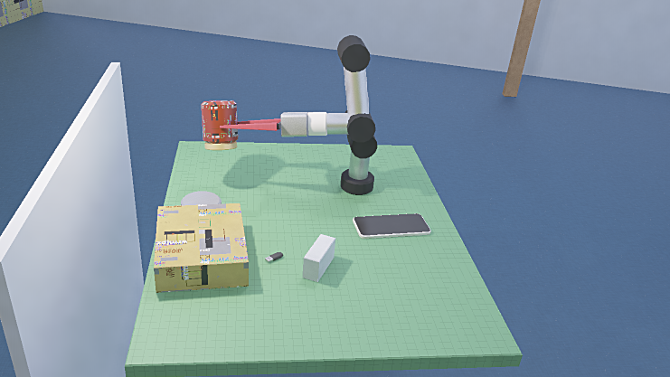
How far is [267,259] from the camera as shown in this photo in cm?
114.7

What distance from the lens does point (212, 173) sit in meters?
1.441

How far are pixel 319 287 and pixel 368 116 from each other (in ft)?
1.296

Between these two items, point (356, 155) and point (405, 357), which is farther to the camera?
point (356, 155)

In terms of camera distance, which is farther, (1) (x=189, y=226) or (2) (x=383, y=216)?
(2) (x=383, y=216)

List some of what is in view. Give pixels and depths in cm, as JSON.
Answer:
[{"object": "jar", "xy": [218, 118], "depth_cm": 127.0}, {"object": "box", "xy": [200, 248], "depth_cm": 107.7}, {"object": "block", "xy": [318, 258], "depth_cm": 109.2}, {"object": "phone", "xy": [391, 226], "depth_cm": 128.2}]

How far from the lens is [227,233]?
1124 mm

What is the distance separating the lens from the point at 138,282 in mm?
1729

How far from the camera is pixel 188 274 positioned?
1.039 meters

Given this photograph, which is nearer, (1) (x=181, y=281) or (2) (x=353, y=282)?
(1) (x=181, y=281)

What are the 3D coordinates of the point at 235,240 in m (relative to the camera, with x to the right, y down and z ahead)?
(-0.186, 0.098, 1.105)

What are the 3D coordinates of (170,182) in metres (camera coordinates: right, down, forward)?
(-0.387, -0.015, 1.387)

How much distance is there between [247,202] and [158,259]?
0.329 m

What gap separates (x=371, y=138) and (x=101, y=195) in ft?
1.994

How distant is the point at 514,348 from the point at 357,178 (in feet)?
1.818

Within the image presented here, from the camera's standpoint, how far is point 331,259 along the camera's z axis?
3.810ft

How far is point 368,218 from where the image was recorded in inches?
51.30

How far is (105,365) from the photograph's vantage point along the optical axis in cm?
132.7
